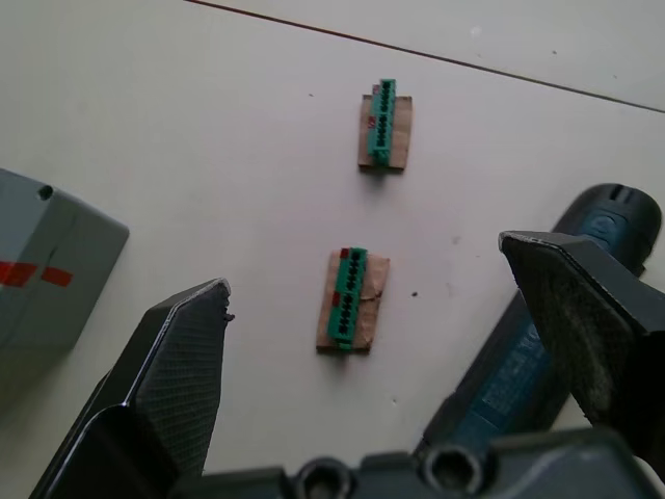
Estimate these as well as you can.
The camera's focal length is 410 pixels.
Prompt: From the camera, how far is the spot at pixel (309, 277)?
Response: 0.20 meters.

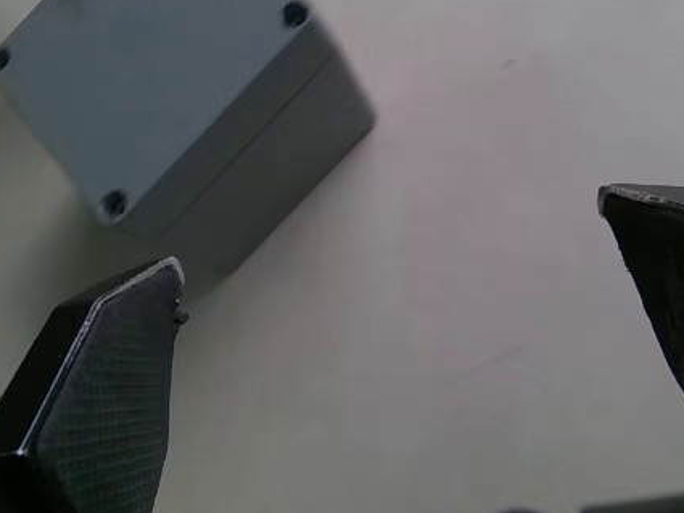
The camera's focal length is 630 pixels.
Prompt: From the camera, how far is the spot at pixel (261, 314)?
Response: 0.20 meters.

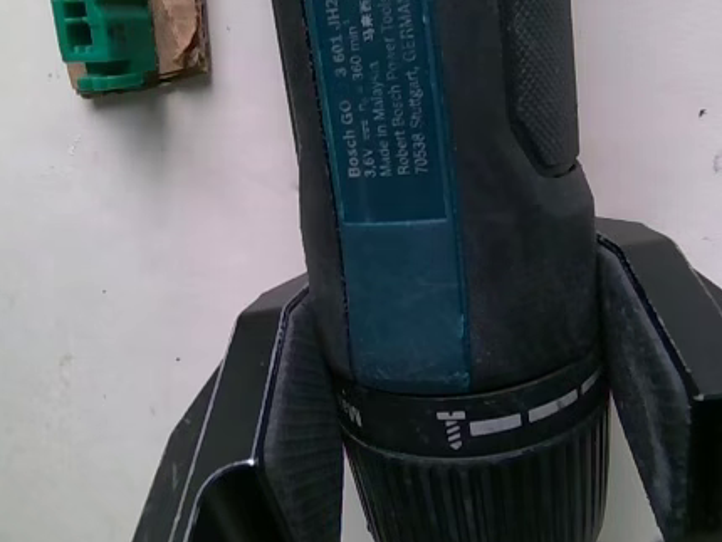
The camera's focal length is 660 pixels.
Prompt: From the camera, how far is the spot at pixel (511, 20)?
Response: 0.07 meters.

